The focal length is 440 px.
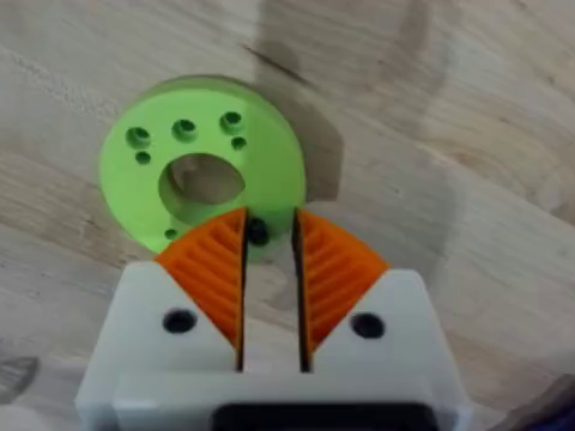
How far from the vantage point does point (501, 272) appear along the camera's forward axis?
0.247m

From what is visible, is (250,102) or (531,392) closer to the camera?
(250,102)

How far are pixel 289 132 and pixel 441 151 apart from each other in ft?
0.242

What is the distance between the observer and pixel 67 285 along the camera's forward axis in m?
0.243

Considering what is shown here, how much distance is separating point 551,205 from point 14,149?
0.259 meters

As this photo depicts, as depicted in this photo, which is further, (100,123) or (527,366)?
(527,366)

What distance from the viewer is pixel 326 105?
0.190 meters

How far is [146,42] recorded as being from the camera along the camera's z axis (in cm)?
17.2

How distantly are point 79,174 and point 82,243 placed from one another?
0.140 feet

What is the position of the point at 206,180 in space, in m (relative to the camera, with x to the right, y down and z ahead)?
(-0.039, -0.017, 0.207)

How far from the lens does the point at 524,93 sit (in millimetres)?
191

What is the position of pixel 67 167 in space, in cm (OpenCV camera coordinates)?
(-10.4, -2.3, 20.1)

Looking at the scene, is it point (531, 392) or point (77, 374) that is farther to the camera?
point (531, 392)

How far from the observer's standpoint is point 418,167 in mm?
208

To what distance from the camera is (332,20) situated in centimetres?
17.1

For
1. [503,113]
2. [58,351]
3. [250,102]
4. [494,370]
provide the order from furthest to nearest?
[494,370] > [58,351] > [503,113] > [250,102]

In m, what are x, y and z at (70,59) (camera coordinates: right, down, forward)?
(-0.089, -0.064, 0.174)

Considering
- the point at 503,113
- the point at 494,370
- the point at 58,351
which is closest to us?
the point at 503,113

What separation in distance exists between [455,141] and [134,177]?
0.485ft

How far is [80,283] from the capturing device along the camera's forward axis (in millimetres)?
242

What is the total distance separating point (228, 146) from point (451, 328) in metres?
0.182

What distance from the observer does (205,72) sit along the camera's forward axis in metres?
0.180

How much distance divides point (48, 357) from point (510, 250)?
28.6 centimetres
